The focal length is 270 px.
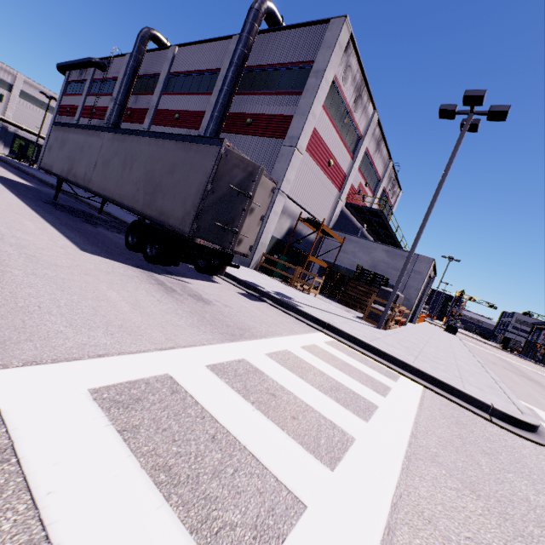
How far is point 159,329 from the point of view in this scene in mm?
4074

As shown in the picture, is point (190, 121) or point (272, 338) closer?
point (272, 338)

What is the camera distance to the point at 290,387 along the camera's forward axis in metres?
3.91

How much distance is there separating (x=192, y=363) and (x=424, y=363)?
747 centimetres

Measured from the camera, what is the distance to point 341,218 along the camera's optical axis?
24359mm

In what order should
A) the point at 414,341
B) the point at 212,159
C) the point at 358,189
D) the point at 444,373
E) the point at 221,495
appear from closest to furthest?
the point at 221,495 → the point at 212,159 → the point at 444,373 → the point at 414,341 → the point at 358,189

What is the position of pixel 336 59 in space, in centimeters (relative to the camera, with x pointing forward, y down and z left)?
(1559, -1221, -368)

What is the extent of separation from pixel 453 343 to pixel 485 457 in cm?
1959

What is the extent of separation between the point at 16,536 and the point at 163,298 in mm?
4457

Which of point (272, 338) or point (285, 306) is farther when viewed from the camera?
point (285, 306)

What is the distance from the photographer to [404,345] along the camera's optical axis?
10.1 meters

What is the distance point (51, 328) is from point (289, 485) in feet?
9.73

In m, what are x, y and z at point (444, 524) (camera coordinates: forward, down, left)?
(2.45, 2.27, -1.55)

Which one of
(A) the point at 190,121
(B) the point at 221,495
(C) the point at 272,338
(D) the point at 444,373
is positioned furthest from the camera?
(A) the point at 190,121

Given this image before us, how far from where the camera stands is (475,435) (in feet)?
15.8

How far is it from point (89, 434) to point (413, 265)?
20.3m

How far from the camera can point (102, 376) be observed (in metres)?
2.61

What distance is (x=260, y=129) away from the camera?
1738 cm

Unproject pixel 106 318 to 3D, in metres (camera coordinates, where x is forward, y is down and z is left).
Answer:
(3.80, 0.64, 2.31)

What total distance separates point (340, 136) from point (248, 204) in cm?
1473

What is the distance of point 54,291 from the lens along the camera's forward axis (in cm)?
398

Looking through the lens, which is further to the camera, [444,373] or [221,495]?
[444,373]

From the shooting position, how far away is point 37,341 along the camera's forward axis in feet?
9.03
